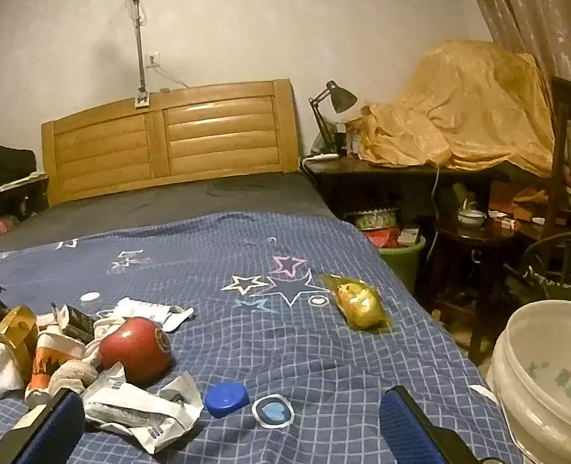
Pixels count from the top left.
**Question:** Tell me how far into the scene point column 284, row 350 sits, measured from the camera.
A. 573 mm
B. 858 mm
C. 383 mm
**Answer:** C

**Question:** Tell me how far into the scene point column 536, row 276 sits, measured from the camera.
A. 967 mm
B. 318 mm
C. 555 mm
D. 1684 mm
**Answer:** A

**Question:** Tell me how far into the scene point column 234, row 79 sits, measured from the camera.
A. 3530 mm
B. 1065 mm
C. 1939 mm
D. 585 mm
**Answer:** C

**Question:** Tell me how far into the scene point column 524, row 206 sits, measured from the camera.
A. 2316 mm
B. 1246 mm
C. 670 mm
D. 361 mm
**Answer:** B

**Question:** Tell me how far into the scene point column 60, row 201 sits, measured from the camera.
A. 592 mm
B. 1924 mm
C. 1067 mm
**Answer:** B

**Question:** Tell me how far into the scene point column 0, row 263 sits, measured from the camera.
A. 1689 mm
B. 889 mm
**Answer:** B

